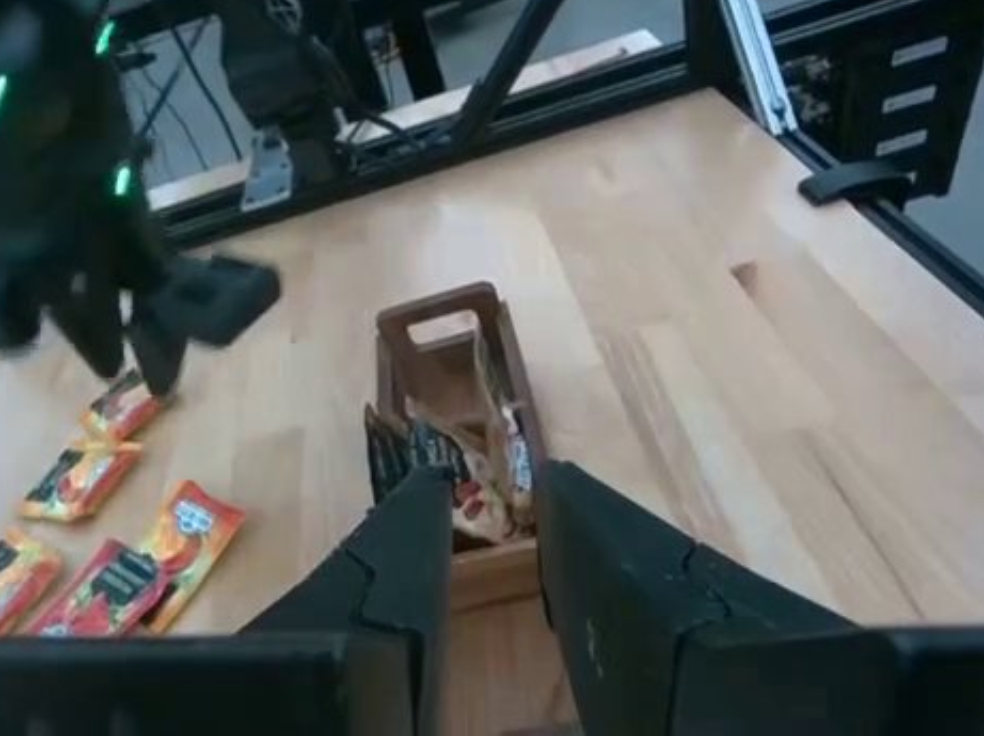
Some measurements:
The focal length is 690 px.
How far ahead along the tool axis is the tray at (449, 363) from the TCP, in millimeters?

281 mm

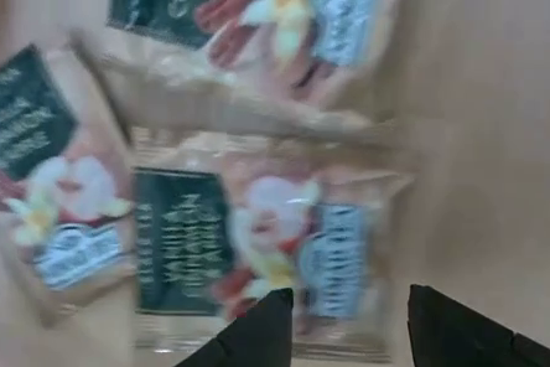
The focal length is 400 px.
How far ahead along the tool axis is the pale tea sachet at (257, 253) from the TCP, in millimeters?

15 mm

